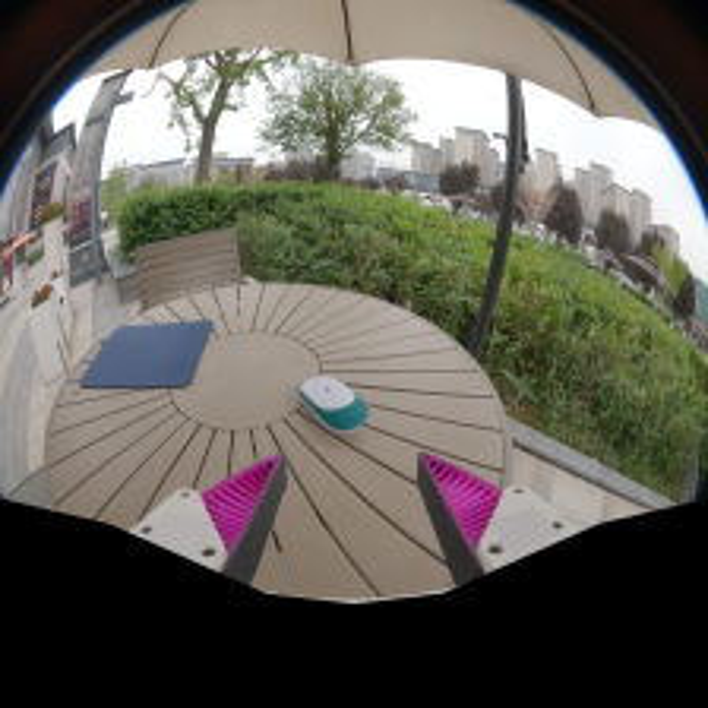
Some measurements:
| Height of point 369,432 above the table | 0.0 cm |
